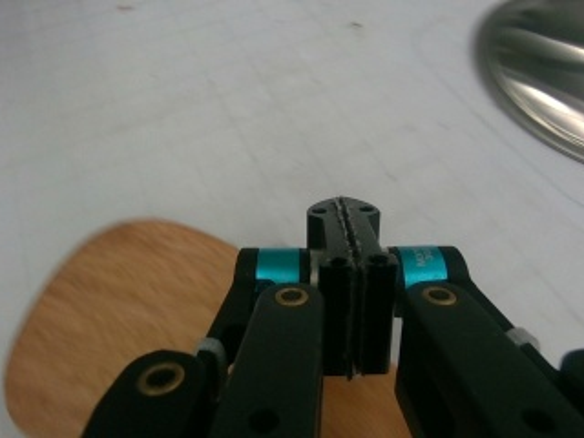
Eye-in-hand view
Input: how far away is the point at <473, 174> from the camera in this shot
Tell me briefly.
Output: The point at <473, 174> appears at a camera distance of 6.5 in.
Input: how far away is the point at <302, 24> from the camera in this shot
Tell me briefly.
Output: The point at <302, 24> appears at a camera distance of 8.8 in.
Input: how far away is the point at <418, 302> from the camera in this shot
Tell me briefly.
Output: The point at <418, 302> appears at a camera distance of 2.5 in.
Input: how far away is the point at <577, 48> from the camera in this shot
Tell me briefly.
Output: The point at <577, 48> appears at a camera distance of 7.8 in.
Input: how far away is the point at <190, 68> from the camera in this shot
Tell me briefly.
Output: The point at <190, 68> appears at a camera distance of 8.1 in.
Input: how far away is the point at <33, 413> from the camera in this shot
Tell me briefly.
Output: The point at <33, 413> appears at a camera distance of 4.7 in.
